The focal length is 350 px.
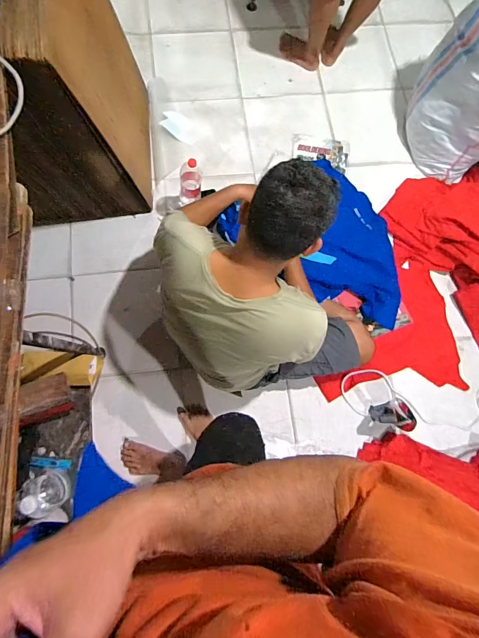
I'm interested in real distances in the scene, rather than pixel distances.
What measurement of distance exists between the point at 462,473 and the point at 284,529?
136.3 centimetres

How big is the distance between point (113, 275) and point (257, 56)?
128.9 centimetres

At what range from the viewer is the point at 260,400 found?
1.396 metres

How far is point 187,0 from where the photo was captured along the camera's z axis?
1603 millimetres

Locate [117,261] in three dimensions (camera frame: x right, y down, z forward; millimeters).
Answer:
(-517, -255, 1412)

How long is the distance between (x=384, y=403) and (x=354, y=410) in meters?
0.116

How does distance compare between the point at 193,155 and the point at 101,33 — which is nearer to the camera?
the point at 101,33

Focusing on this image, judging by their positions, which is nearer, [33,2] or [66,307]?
[33,2]

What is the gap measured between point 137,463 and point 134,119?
1.274 metres

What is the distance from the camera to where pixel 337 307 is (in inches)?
53.57

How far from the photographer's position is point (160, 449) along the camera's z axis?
4.318ft

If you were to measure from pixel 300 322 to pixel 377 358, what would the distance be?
76.5 centimetres

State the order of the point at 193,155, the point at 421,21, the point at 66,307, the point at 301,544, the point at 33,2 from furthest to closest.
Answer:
the point at 421,21 → the point at 193,155 → the point at 66,307 → the point at 33,2 → the point at 301,544

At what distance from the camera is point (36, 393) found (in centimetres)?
104.3

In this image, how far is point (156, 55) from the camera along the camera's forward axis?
4.994 ft

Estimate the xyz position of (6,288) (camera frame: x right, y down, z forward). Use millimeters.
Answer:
(-402, -57, 567)

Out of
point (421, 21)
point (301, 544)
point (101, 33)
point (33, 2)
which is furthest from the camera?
point (421, 21)

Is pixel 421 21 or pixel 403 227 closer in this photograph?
pixel 403 227

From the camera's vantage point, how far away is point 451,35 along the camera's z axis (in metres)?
1.338

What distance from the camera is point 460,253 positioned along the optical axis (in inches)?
59.07

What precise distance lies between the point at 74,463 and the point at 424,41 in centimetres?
253.4

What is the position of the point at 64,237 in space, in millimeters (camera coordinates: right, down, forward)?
(-722, -342, 1350)

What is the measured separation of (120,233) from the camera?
142.7 centimetres
